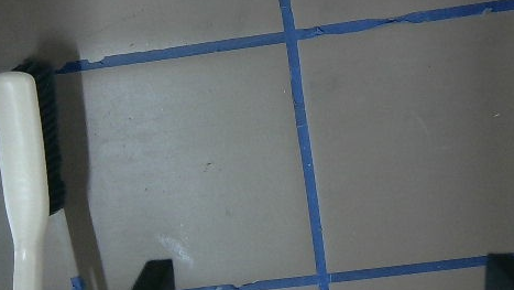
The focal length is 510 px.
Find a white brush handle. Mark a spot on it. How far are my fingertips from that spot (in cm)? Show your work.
Where the fingertips would meet: pixel (326, 268), depth ≈ 16.0 cm
White brush handle: pixel (13, 89), depth ≈ 42.7 cm
Forward = object depth − fingertip depth = 42.7 − 16.0 = 26.7 cm
Right of the fingertips ≈ -24.1 cm
Down from the fingertips ≈ -5.3 cm
Total distance = √(forward² + right² + down²) = √(26.7² + (-24.1)² + (-5.3)²) = 36.4 cm
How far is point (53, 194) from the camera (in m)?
0.475
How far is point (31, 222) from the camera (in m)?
0.439
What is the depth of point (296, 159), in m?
0.483
